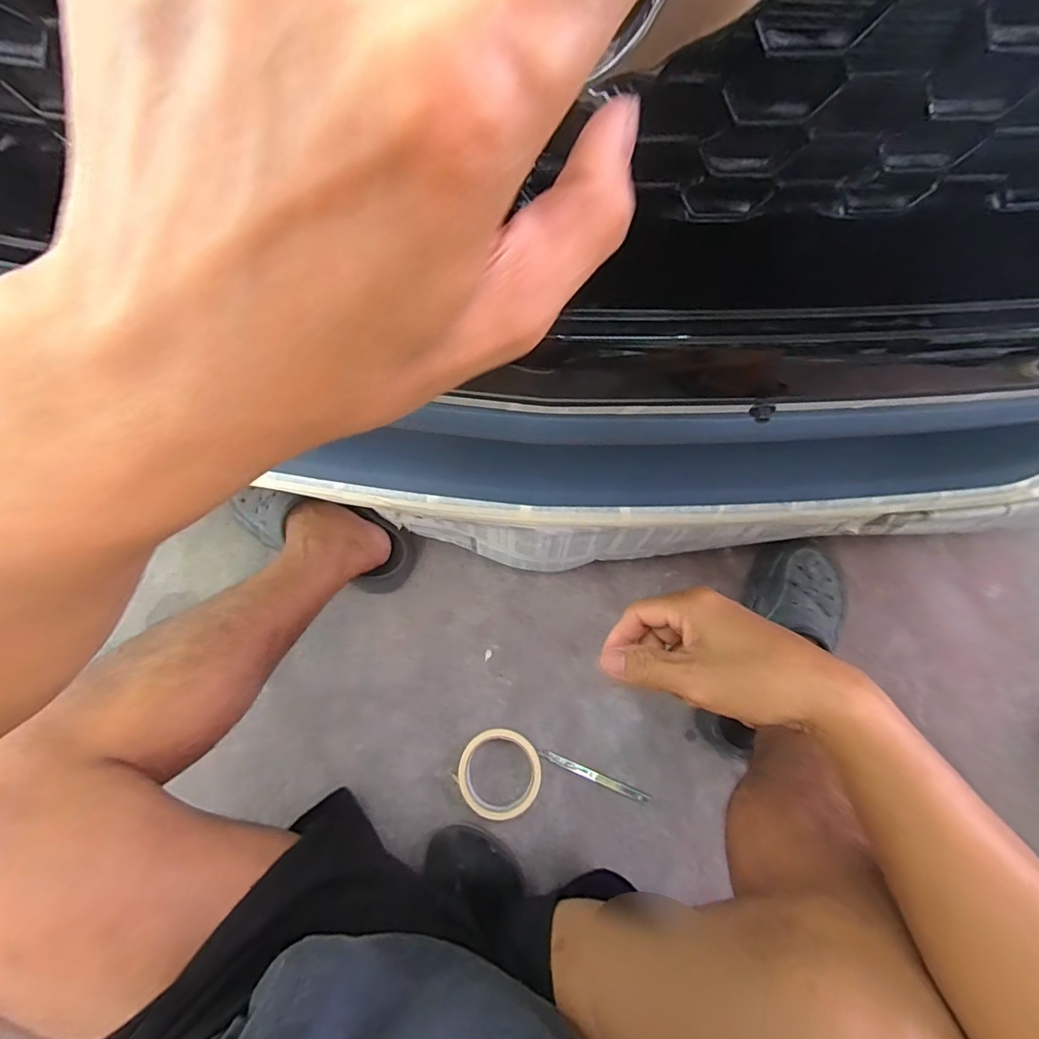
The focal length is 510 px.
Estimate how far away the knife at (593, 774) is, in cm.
61.5
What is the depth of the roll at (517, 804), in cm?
60.5
